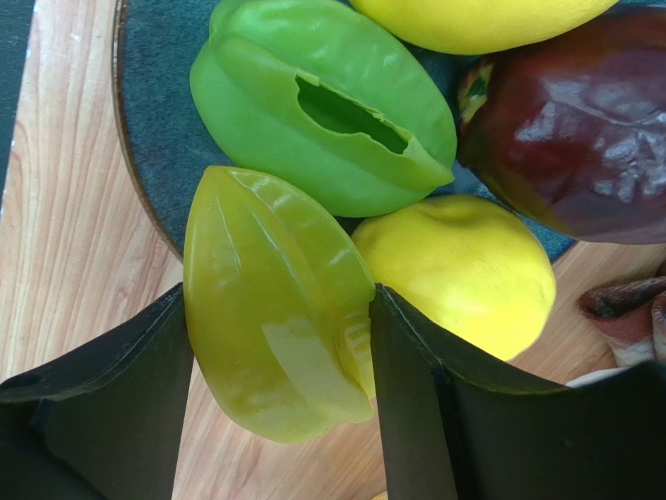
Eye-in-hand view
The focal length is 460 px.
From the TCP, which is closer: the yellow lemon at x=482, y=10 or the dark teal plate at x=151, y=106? Of the two candidates, the yellow lemon at x=482, y=10 and the dark teal plate at x=151, y=106, the one nearest the TCP is the dark teal plate.
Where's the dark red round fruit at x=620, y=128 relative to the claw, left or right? Relative to my fingers, the dark red round fruit at x=620, y=128 is on my right.
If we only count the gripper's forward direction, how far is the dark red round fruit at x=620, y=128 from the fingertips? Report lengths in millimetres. Measured along the approach axis, the fingertips are short of the dark red round fruit at x=620, y=128 by 23 mm.
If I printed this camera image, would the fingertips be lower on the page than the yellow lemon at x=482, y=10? Yes.
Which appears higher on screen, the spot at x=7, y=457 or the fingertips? The fingertips are higher in the camera image.
